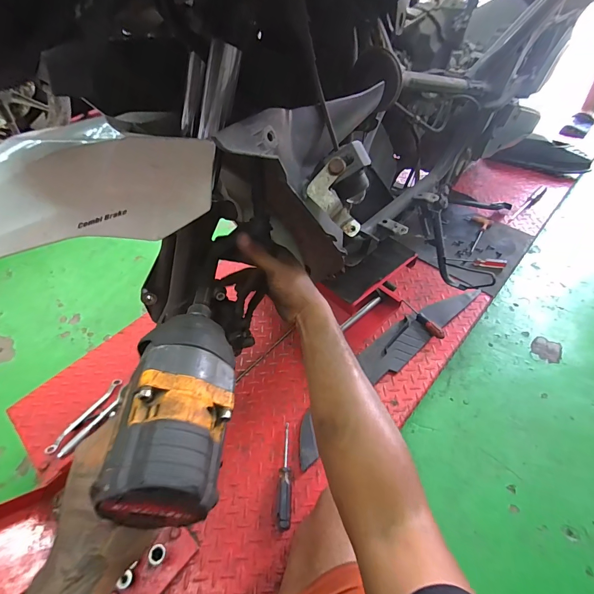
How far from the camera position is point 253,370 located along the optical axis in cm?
83.2

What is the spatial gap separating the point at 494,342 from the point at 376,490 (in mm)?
881

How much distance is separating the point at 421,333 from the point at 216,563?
649 millimetres

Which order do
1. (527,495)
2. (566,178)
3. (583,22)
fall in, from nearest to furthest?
(527,495), (566,178), (583,22)

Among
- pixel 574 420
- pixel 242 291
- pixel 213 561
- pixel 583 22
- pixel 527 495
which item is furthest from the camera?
pixel 583 22

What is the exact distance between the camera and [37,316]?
1.141 meters

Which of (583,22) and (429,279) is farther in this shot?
(583,22)

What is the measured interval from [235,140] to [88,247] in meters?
1.308

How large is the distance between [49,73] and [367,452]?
1.196 feet

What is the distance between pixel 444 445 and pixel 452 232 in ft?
2.208

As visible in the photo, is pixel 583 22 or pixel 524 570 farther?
pixel 583 22

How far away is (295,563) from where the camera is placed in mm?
504

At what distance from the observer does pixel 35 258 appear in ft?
4.323

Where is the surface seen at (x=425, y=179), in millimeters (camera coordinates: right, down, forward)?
(307, -281, 807)

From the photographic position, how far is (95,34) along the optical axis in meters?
0.195

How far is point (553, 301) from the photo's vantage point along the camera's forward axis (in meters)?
1.102

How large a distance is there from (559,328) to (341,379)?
999 millimetres

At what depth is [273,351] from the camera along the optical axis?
0.864m

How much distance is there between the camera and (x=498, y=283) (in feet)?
3.332

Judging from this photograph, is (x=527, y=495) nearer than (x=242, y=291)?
No

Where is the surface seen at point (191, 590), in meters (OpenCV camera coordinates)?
(-0.179, 0.497, 0.572)

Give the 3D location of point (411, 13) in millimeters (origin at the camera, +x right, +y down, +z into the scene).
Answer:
(203, -502, 600)

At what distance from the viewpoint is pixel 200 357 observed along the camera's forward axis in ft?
0.856
